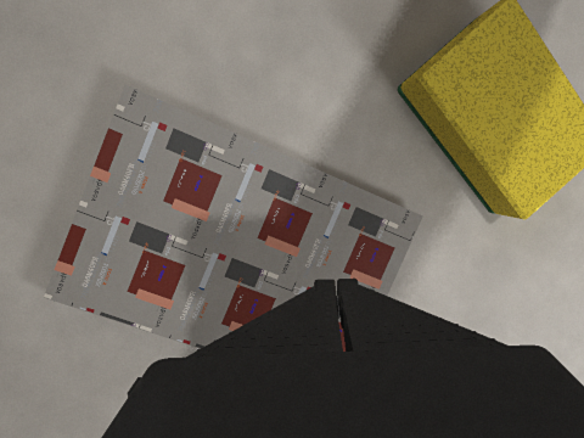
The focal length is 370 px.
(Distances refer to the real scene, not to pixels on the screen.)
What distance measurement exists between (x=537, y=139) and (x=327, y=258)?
0.140m

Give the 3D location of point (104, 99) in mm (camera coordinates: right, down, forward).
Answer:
(-106, -68, 221)

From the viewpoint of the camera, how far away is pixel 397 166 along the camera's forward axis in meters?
0.234

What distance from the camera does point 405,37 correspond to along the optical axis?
224 millimetres

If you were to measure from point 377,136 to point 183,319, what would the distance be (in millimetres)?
165

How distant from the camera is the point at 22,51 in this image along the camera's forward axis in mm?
216

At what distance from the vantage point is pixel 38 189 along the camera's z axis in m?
0.226

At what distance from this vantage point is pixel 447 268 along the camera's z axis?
0.804 feet

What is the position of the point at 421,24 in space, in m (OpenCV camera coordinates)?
(0.081, -0.121, 0.224)

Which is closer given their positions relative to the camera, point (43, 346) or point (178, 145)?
point (178, 145)

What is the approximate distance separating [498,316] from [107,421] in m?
0.270

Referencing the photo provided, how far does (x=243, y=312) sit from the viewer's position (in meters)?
0.232

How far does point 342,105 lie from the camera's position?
0.747 feet

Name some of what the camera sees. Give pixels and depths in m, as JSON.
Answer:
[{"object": "sponge", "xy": [504, 112], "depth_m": 0.197}, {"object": "book", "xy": [213, 228], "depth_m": 0.224}]

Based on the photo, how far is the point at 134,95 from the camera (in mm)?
213

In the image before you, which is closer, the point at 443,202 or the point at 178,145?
the point at 178,145
